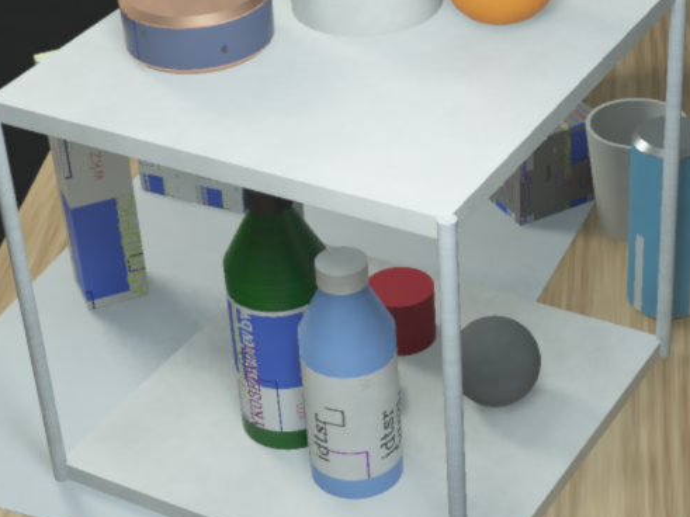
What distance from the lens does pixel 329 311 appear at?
1019 millimetres

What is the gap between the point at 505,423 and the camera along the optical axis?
3.706ft

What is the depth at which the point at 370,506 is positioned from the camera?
42.25 inches

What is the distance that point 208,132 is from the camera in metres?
0.937

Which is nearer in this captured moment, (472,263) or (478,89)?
(478,89)

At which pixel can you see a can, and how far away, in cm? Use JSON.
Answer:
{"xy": [197, 14], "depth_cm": 97.3}

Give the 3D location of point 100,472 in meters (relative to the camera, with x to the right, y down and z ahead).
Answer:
(-0.151, 0.133, 1.114)

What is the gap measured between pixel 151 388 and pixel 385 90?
31.8cm

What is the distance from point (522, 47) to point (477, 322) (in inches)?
8.11

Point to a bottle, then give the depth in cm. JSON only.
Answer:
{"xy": [350, 381], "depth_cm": 103.0}

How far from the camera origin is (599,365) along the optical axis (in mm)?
1173

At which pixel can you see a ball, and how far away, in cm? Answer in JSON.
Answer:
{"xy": [498, 361], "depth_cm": 110.7}

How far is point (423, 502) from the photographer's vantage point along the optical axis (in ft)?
3.521

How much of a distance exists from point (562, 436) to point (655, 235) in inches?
6.38

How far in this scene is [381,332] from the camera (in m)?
1.027

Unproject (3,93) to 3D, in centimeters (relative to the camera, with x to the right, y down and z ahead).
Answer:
(-18.7, -9.0, 98.8)

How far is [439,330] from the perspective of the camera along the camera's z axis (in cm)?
121.6

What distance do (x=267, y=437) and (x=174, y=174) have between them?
0.332 metres
